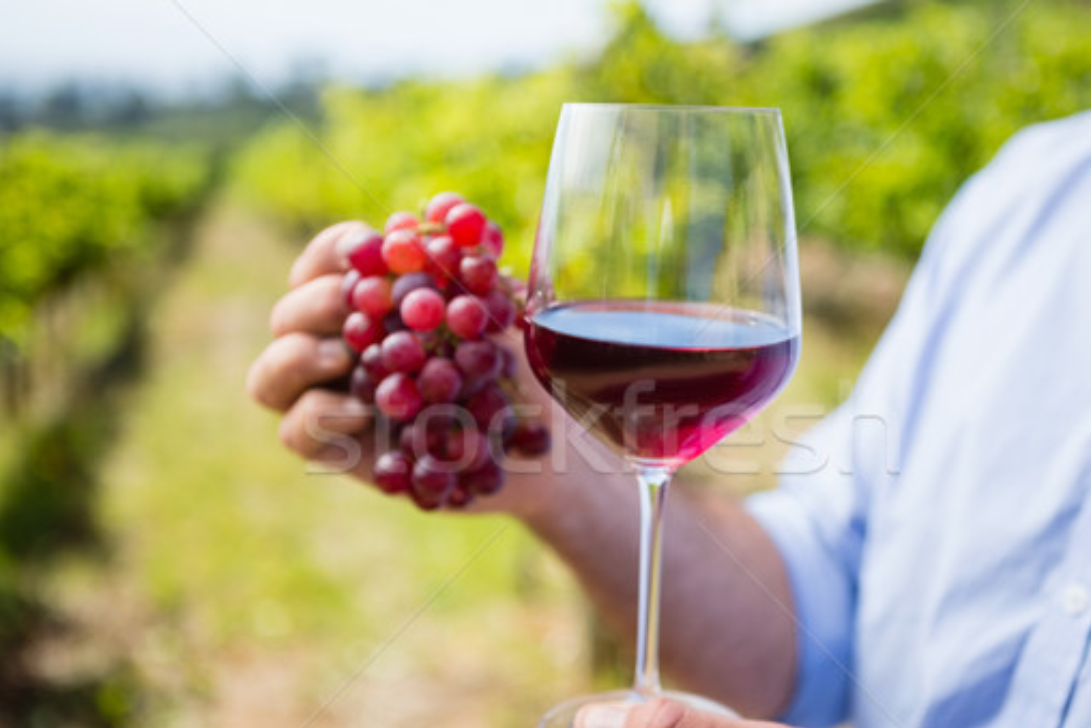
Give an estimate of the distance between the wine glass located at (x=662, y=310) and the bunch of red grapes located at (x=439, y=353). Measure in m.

0.095

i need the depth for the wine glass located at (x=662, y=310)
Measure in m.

0.553

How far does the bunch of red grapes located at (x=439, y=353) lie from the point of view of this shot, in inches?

23.7

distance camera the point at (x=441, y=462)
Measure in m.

0.625

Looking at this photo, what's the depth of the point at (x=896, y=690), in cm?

70.4

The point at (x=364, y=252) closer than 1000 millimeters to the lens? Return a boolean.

true

